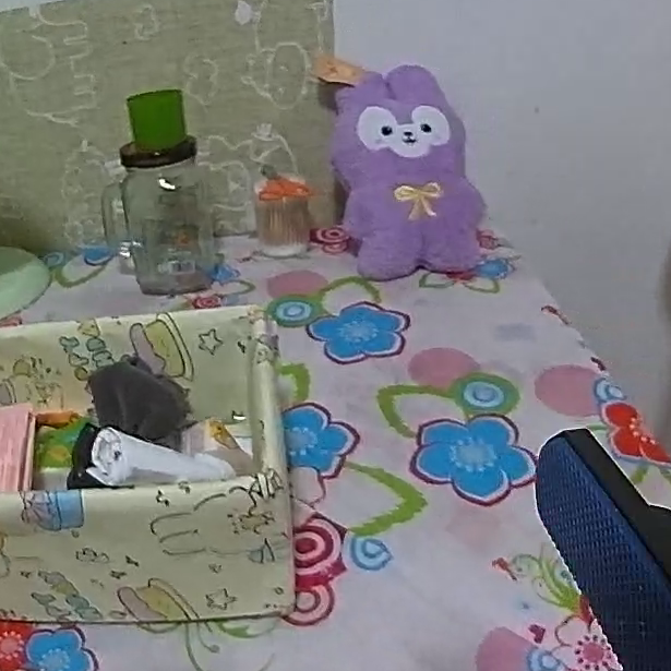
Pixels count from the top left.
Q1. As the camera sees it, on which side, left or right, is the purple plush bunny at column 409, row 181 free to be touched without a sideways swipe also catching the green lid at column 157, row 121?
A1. right

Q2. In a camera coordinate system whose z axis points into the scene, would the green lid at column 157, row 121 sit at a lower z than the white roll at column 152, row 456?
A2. no

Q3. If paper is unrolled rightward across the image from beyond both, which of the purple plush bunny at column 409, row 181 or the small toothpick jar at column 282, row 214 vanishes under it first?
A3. the small toothpick jar

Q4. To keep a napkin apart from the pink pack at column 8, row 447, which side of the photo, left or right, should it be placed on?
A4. right

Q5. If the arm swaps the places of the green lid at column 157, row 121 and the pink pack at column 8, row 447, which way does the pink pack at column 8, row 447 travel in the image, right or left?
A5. right

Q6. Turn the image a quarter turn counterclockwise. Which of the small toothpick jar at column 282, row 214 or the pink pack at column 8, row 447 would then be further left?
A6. the small toothpick jar

